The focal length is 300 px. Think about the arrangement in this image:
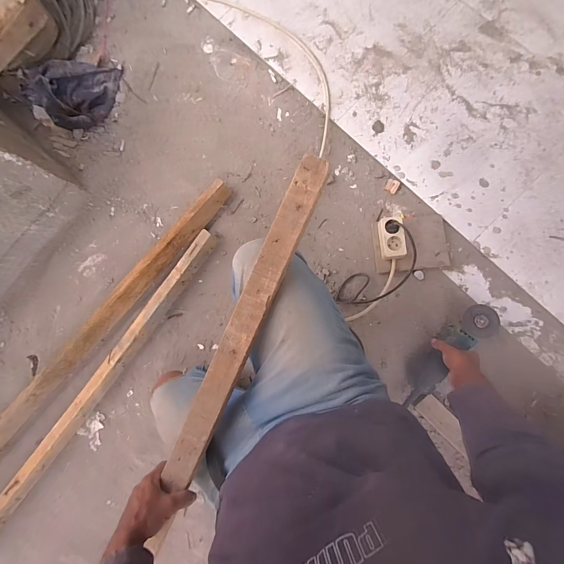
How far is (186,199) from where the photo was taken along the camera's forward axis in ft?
2.89

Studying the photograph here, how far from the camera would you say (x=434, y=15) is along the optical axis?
84.8 centimetres

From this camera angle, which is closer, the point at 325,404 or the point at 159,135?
the point at 325,404

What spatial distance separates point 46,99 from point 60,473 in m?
1.07

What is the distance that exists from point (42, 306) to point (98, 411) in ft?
1.20

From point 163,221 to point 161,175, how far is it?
0.444ft

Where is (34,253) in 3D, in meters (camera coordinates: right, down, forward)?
(-0.739, -0.085, 0.890)

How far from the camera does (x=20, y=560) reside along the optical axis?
85.3 cm

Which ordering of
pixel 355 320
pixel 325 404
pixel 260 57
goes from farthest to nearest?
pixel 260 57, pixel 355 320, pixel 325 404

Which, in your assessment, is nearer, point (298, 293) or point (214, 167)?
point (298, 293)

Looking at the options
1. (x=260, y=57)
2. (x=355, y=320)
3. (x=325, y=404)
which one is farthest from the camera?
(x=260, y=57)

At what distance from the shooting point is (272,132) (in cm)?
88.5

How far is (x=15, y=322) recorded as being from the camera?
2.996 ft

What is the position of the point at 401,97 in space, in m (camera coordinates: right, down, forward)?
(0.336, -0.522, 0.840)

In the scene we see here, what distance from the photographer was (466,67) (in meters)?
0.83

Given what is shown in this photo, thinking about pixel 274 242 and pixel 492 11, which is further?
pixel 492 11

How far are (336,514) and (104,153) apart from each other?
106.6cm

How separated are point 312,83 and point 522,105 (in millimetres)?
577

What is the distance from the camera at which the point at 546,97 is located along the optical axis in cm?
80.1

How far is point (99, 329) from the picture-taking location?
0.84 metres

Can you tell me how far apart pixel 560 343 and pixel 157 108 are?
1.30 m

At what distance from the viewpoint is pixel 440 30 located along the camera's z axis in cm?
84.6

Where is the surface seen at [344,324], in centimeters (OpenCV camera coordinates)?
(11.4, 7.8, 54.1)
